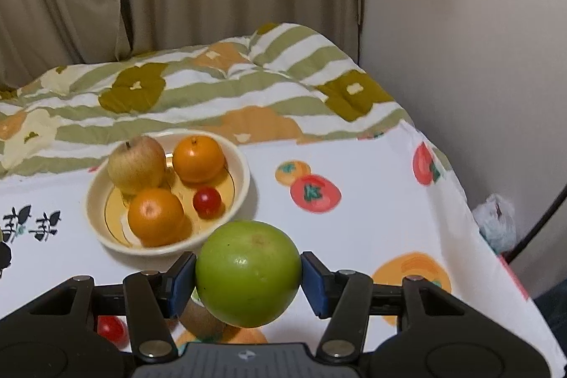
Does the apple seen at (249, 265) have a width below 8 centimetres? (Y/N) Answer: Y.
For the small red tomato seen at (207, 201) to reach the location of the apple seen at (249, 265), what distances along the camera's left/right, up/down and forward/back are needed? Answer: 4.1 centimetres right, 1.3 centimetres down, 21.1 centimetres back.
With the gripper camera view in mind, would the small red tomato seen at (207, 201) be wider than 1.8 centimetres? (Y/N) Answer: Y.
